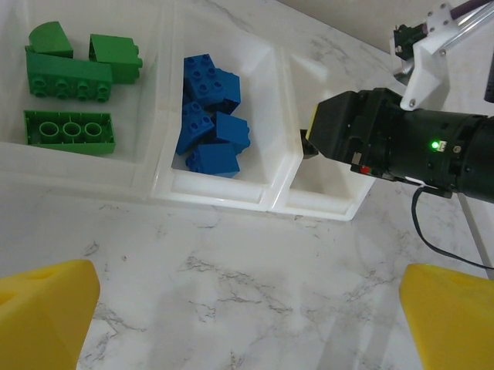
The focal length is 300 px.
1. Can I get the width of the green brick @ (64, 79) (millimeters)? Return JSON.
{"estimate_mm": 36}
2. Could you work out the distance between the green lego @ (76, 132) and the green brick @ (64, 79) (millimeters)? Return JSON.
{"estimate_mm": 46}
